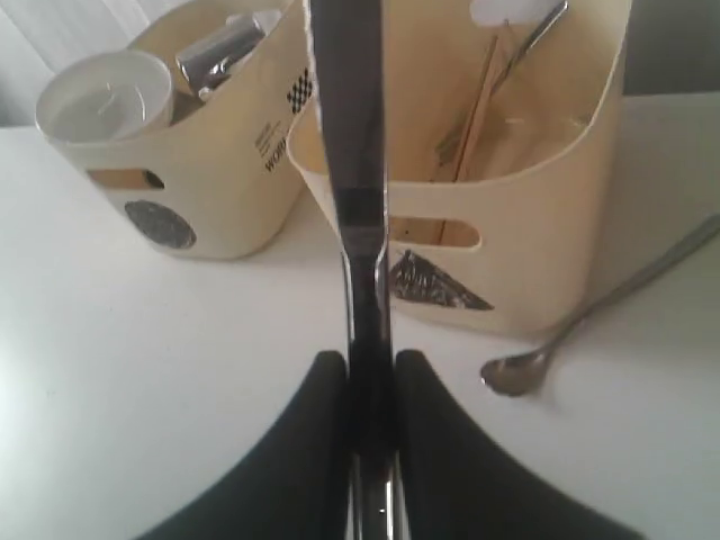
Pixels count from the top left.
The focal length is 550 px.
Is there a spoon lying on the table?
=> Yes, there is.
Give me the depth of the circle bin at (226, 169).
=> Roughly 45.2 cm from the viewpoint.
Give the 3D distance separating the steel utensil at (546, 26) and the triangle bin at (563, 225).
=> approx 24.4 cm
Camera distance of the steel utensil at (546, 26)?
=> Roughly 45.2 cm from the viewpoint.
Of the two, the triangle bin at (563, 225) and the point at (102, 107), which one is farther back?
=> The point at (102, 107), I'd say.
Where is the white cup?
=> The white cup is in the bin on the left, the one with a dark circle on it.
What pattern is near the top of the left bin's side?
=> It has a black checkered pattern.
